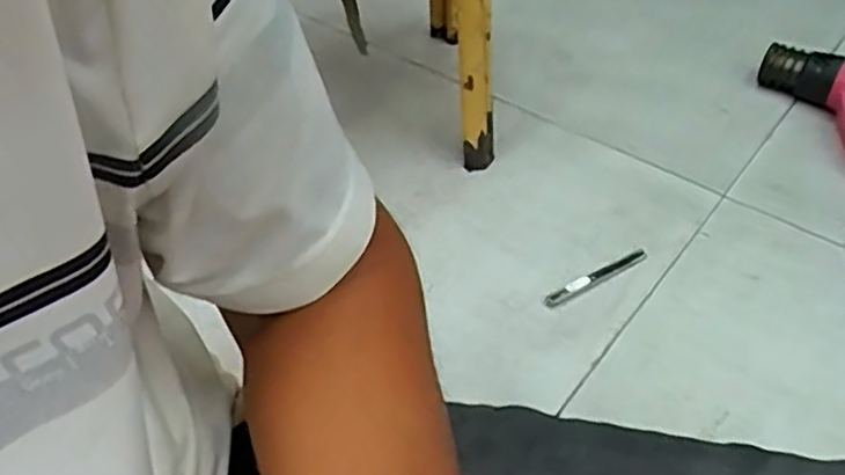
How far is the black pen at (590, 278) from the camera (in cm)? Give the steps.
Edge pixels: (544, 305), (644, 251)
True size parallel to the image plane ≈ 11.0 cm
Apparent size = √((644 − 544)² + (305 − 251)²) = 114 px
Focal length ≈ 760 px
Distance from the camera = focal length × true size ÷ apparent size = 760 × 11.0 ÷ 114 = 73.3 cm
